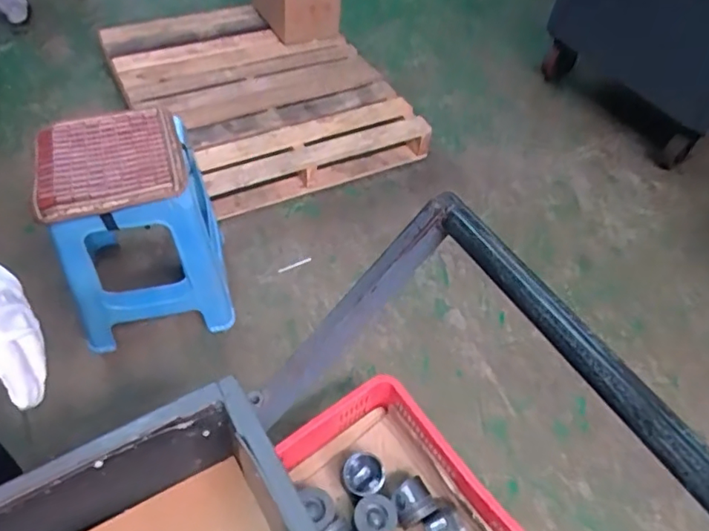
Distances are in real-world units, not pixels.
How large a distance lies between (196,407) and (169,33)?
1.664 metres

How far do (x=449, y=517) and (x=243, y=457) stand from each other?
0.573 m

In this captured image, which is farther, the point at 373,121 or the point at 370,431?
the point at 373,121

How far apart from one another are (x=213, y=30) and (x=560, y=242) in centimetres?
134.8

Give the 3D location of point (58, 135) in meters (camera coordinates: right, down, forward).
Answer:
(-0.599, -0.263, 1.107)

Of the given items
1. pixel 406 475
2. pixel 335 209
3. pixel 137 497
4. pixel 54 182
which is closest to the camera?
pixel 137 497

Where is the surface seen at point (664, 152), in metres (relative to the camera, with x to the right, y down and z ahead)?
(1.031, -0.377, 1.853)

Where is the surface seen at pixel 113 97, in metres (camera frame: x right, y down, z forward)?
(-0.818, -0.569, 1.858)

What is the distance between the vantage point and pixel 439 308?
4.934 feet

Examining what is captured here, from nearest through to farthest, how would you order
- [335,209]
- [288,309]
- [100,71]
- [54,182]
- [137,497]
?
[137,497] → [54,182] → [288,309] → [335,209] → [100,71]

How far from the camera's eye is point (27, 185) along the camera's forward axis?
1.641 metres

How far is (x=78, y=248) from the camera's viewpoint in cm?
108.6

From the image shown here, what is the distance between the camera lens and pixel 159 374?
4.343 ft

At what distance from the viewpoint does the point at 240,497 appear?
2.180 feet

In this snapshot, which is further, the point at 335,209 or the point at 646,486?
the point at 335,209

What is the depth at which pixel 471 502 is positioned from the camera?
3.501 feet

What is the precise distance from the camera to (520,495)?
1.200 metres

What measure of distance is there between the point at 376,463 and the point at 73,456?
0.720m

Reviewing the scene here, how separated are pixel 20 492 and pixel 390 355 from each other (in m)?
0.966

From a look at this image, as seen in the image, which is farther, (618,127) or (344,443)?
(618,127)

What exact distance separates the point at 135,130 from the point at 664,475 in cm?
136.4

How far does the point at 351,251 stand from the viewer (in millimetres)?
1578

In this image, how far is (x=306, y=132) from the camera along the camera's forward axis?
170.4 cm
